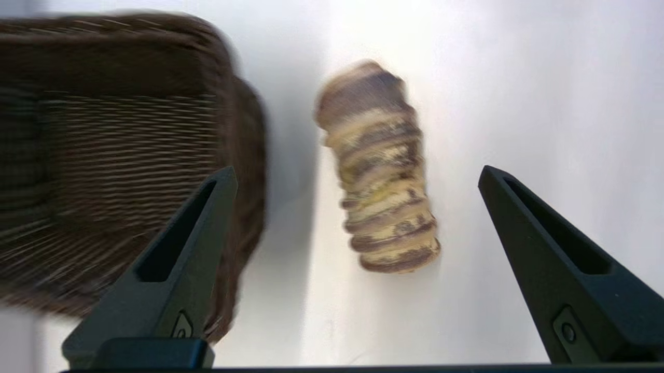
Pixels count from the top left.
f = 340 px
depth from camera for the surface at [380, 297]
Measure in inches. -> 11.1
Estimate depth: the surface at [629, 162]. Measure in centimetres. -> 22.4
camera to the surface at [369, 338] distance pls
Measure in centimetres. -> 28.7
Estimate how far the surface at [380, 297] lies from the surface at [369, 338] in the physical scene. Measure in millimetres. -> 40
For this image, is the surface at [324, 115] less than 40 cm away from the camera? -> Yes.
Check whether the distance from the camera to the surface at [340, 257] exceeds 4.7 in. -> Yes.
